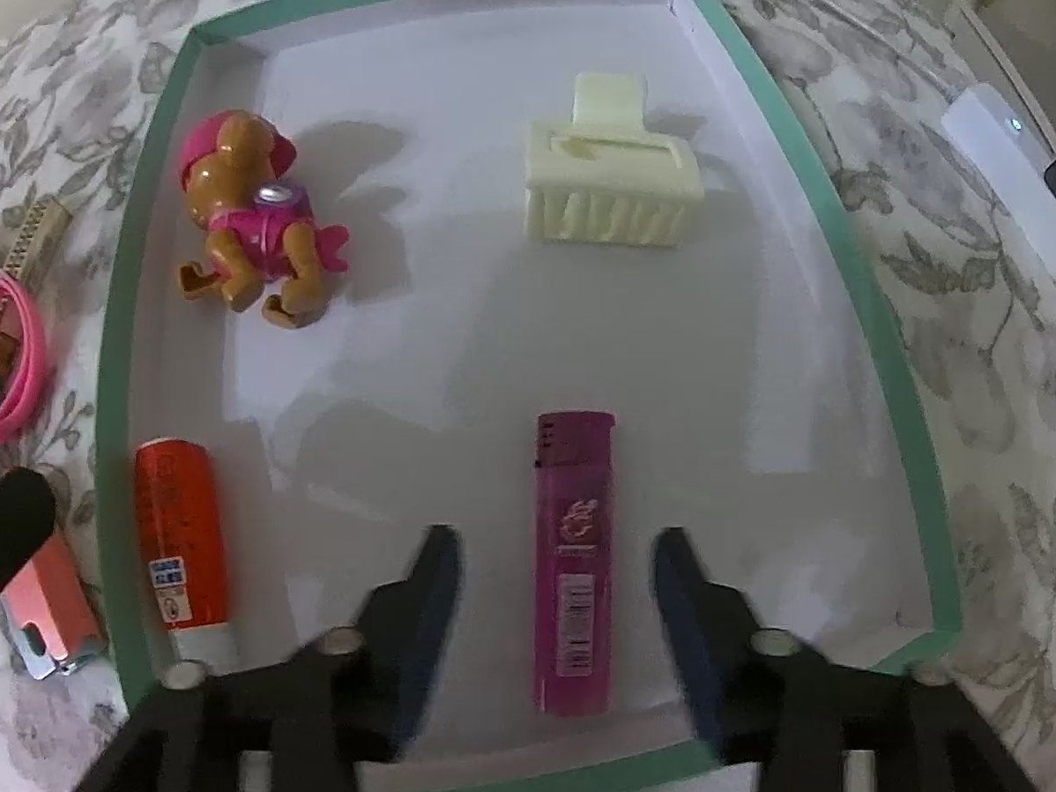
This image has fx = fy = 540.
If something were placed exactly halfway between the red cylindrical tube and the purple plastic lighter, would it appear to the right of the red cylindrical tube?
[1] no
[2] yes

[2] yes

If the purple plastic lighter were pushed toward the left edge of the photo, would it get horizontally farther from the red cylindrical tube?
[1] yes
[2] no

[2] no

